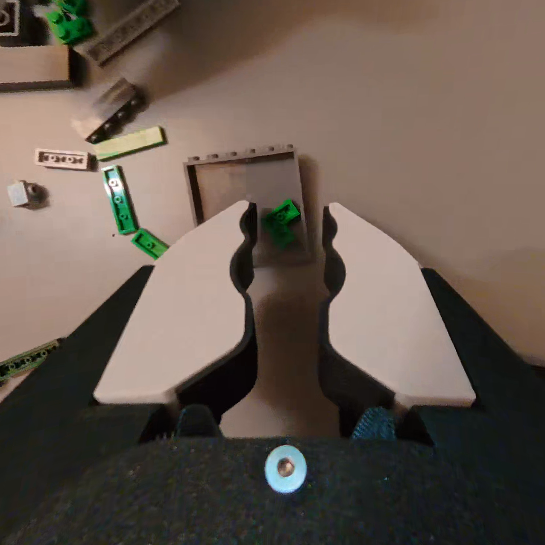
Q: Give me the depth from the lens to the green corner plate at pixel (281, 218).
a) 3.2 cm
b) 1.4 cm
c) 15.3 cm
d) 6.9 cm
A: c) 15.3 cm
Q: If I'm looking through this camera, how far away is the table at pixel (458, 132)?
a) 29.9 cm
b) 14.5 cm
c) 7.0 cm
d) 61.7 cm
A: b) 14.5 cm
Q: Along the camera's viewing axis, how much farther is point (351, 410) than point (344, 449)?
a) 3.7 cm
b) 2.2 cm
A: b) 2.2 cm
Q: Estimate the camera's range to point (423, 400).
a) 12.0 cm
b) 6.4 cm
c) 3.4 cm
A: b) 6.4 cm
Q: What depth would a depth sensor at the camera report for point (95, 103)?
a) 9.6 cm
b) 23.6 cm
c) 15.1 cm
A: c) 15.1 cm
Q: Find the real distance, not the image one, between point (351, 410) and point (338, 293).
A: 2.6 cm
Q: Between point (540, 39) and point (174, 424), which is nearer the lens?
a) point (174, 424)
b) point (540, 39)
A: a) point (174, 424)
